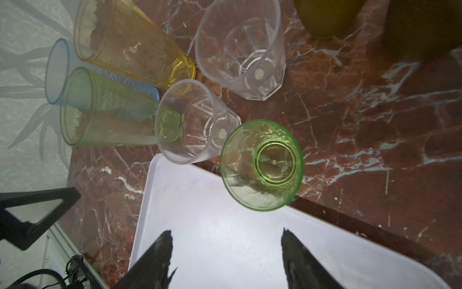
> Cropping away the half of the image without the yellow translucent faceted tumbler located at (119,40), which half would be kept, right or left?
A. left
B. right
A.
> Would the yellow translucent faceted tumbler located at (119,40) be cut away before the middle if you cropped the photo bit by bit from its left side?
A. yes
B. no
A.
